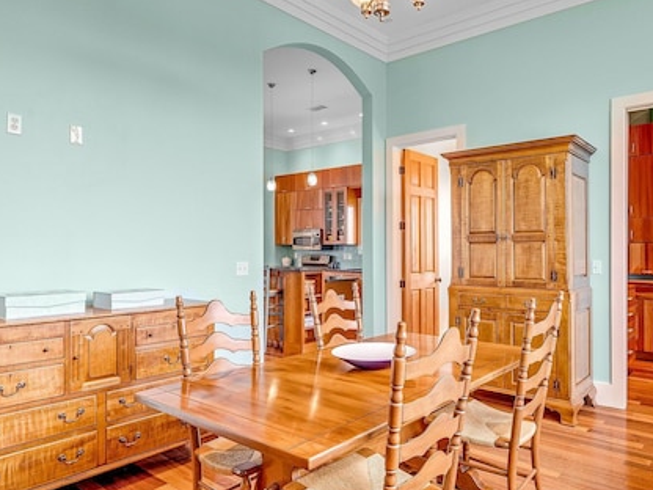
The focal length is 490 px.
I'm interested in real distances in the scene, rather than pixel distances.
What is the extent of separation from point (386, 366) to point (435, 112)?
130 inches

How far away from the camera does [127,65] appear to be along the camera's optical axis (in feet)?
10.6

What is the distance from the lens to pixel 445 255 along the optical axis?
22.8 feet

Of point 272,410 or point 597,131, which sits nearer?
point 272,410

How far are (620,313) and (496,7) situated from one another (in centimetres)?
280

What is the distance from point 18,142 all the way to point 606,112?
4.01 metres

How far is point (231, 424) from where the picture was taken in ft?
5.01

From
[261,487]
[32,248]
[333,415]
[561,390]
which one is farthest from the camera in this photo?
[561,390]

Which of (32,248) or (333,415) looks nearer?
(333,415)

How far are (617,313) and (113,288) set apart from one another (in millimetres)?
3616

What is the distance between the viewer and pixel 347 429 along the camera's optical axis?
4.84ft

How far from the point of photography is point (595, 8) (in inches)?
149

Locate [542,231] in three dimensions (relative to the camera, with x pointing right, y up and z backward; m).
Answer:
(1.59, 0.10, -3.51)

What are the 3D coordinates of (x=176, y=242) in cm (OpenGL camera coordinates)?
(-101, 2, -347)

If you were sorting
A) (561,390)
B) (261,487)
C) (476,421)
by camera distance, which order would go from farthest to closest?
(561,390) → (476,421) → (261,487)

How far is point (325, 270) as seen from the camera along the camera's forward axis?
679 cm

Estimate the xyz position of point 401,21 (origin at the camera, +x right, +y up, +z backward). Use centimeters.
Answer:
(72, 212, -463)

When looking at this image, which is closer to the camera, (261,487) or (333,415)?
(333,415)

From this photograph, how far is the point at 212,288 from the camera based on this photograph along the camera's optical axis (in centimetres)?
367

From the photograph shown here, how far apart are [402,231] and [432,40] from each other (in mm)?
1909

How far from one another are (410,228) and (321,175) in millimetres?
3032

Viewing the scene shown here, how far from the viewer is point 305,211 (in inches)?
321

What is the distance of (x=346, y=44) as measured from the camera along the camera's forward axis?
4.73 m
